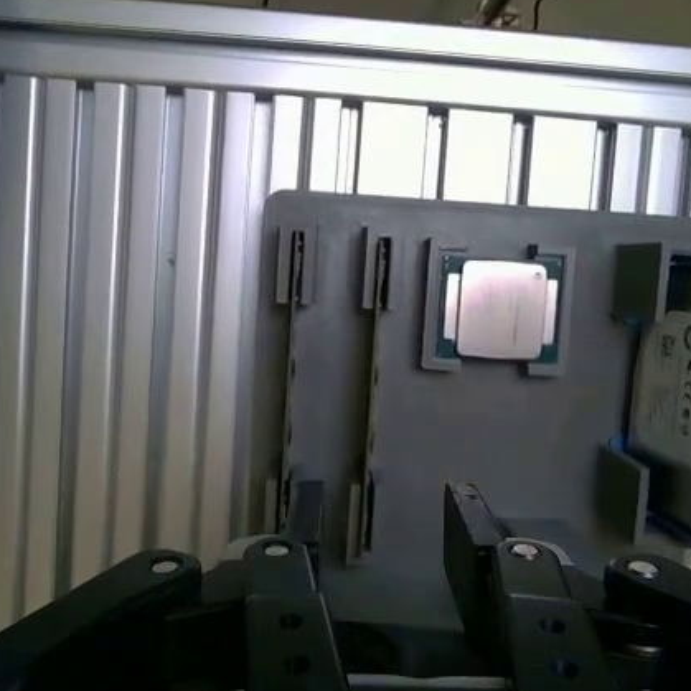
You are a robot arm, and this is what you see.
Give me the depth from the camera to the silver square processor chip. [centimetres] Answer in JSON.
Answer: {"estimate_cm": 28.1}
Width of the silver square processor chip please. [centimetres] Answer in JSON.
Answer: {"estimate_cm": 3.8}
